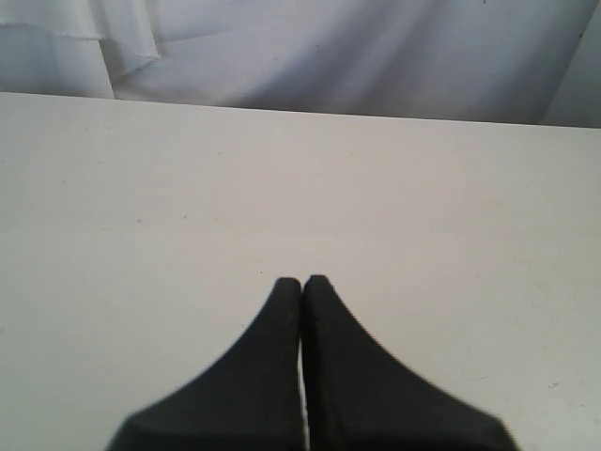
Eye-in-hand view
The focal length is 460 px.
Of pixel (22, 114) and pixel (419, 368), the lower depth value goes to pixel (419, 368).
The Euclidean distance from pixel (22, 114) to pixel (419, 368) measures 60.5 cm.
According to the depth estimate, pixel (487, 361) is 32.9 cm from the camera.
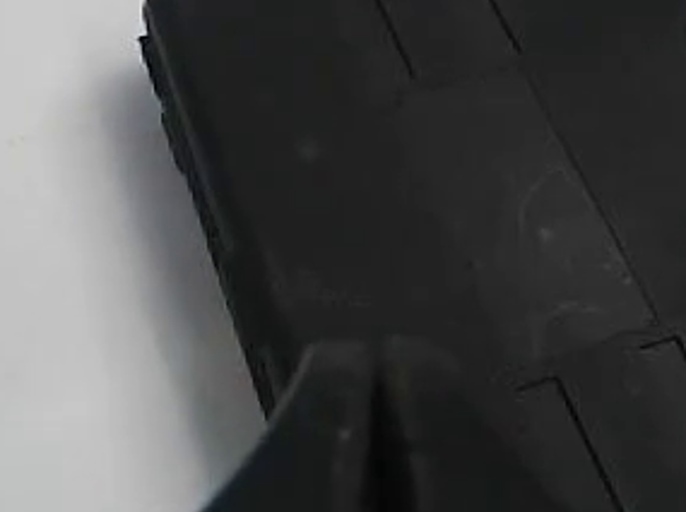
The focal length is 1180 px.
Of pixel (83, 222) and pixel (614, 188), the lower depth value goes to pixel (614, 188).
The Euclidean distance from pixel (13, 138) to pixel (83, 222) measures 4.6 cm.
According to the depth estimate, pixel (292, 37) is 38.6 cm from the camera.
